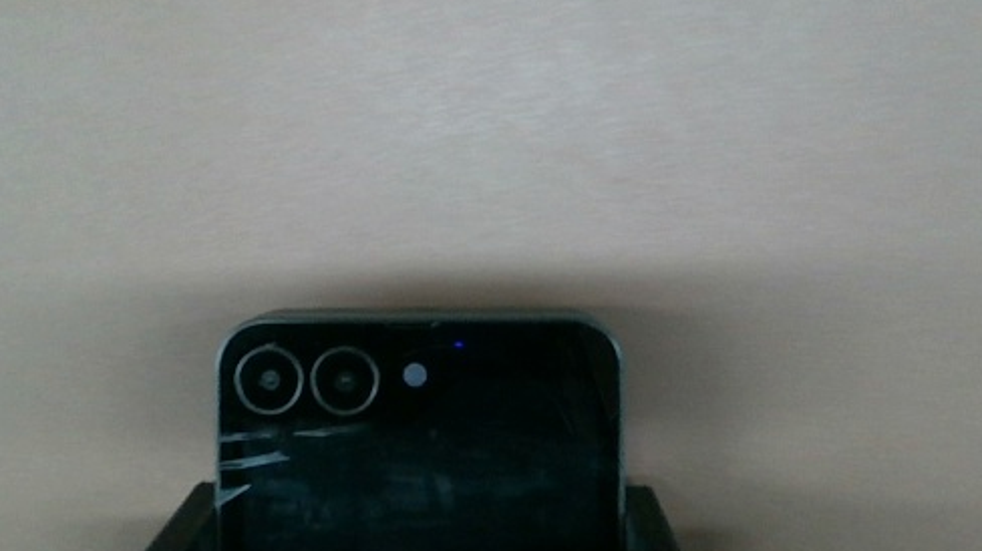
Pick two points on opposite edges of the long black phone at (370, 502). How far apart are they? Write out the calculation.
Physical span ≈ 7.1 cm
Endpoints: (218, 502), (622, 502)
Span in the image = 622 - 218 = 404 px
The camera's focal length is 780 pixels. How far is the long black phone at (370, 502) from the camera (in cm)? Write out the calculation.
Depth = focal length · physical span / span in the image = 780 · 7.1 / 404 = 13.7 cm
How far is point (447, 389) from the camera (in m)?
0.14
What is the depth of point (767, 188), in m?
0.15
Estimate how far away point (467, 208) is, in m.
0.15
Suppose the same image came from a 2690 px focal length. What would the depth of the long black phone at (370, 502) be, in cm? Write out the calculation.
Depth = focal length · physical span / span in the image = 2690 · 7.1 / 404 = 47.3 cm
